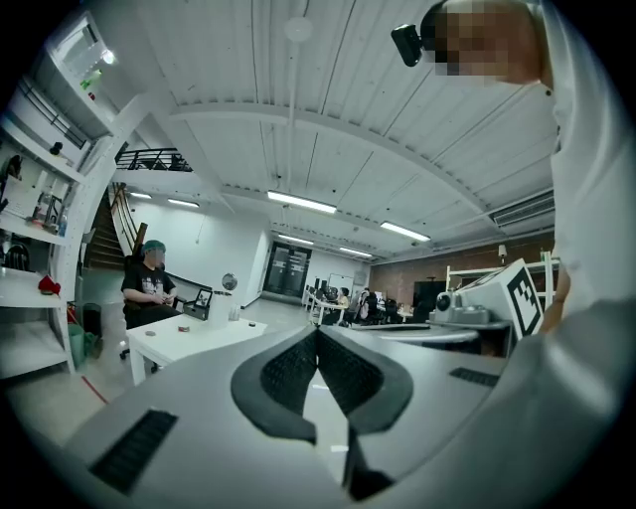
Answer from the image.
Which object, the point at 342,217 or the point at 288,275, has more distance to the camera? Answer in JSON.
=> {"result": "point at 288,275"}
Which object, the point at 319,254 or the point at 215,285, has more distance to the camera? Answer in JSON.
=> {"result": "point at 319,254"}
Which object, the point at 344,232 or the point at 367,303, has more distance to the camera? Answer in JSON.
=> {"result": "point at 344,232"}
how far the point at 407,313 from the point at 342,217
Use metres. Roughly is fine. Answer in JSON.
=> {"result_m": 3.3}
